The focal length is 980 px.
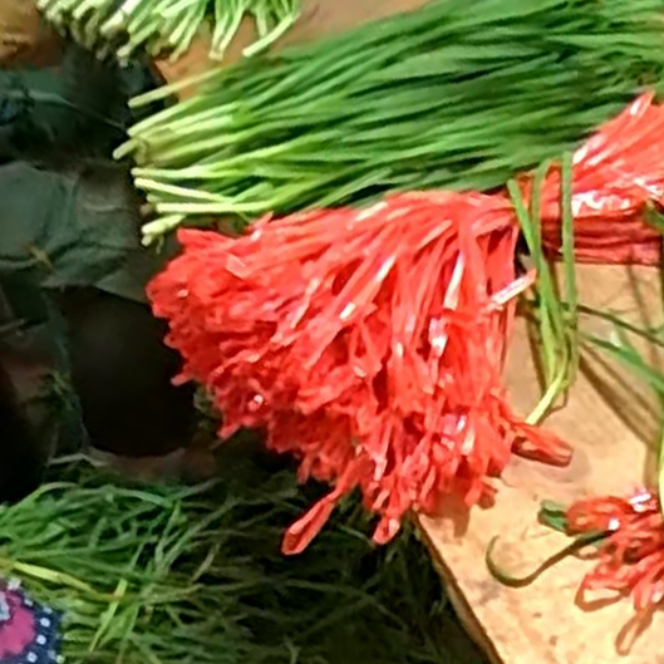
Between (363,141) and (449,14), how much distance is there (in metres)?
0.15

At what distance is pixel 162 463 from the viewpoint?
4.116 ft

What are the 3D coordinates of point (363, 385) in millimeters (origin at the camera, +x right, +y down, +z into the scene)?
(16, 27, 484)

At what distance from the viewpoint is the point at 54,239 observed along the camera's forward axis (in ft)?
3.01

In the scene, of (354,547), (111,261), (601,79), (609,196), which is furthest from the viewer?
(354,547)

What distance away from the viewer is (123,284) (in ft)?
3.15

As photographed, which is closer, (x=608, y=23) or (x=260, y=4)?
(x=608, y=23)

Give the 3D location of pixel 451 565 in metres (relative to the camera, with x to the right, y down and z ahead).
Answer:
(0.056, 0.110, 0.452)

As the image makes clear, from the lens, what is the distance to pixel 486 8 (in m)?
0.74

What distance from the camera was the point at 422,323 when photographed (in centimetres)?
50.2

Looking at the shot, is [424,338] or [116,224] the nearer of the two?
[424,338]

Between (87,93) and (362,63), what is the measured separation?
509 millimetres

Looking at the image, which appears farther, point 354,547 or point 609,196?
point 354,547

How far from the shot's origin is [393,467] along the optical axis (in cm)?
47.7

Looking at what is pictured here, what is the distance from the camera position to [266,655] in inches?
37.63

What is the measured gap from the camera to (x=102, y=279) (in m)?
0.96

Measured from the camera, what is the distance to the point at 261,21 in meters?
0.85

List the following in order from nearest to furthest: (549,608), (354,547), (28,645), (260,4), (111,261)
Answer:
(28,645)
(549,608)
(260,4)
(111,261)
(354,547)

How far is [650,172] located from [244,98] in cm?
27.8

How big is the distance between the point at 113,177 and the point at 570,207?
0.53 m

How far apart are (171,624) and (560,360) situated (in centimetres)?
55.0

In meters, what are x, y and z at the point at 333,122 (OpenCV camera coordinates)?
(0.002, -0.142, 0.681)

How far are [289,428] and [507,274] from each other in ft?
0.52
